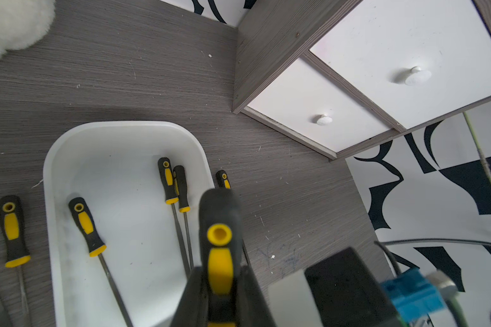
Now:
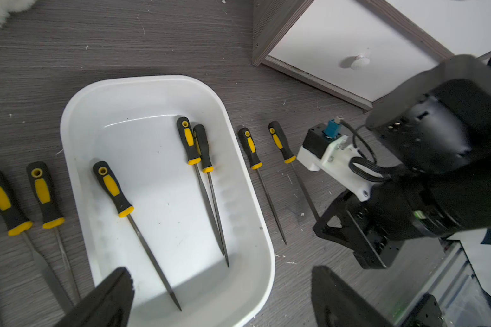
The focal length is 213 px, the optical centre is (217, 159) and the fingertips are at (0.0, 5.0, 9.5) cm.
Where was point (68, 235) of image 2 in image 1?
[32, 275]
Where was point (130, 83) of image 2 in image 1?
[118, 126]
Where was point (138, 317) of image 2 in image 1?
out of view
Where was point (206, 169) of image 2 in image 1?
[183, 209]
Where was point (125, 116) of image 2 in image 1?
[108, 153]
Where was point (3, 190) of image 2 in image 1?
out of view
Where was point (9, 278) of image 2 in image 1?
out of view
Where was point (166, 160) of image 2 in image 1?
[144, 198]
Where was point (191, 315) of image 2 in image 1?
out of view
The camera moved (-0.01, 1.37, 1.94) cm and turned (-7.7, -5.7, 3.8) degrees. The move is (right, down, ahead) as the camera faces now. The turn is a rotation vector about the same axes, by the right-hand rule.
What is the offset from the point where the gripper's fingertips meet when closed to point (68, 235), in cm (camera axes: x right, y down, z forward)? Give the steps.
In image 1: (32, 275)
Lens distortion: small, but non-square pixels can throw off triangulation
Depth ≈ 21.1 cm
Right of the camera ≈ -14.8 cm
Down from the camera ≈ 7.1 cm
Offset = (right, down, depth) - fingertips = (-14.8, 7.1, 21.1) - (0.0, 5.0, 9.5) = (-14.8, 2.1, 11.6) cm
Is that point where the fingertips would close? no
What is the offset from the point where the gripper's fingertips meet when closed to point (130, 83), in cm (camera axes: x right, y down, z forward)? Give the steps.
In image 1: (118, 126)
Lens distortion: small, but non-square pixels can throw off triangulation
Depth ≈ 21.3 cm
Right of the camera ≈ -8.7 cm
Down from the camera ≈ -7.2 cm
Offset = (right, down, depth) - fingertips = (-8.7, -7.2, 21.3) - (0.0, 5.0, 9.5) = (-8.7, -12.2, 11.8) cm
Is that point where the fingertips would close? no
